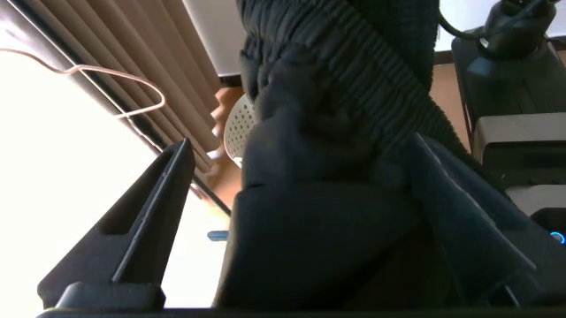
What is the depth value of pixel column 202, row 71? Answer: 1.548 m
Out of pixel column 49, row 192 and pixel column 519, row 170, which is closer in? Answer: pixel column 519, row 170
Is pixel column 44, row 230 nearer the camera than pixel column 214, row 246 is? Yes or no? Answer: yes
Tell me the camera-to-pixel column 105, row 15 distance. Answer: 0.893 m
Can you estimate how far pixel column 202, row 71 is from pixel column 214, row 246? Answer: 0.918 m
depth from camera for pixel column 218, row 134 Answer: 1.587 m
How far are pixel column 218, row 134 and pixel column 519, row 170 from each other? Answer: 1.363 m
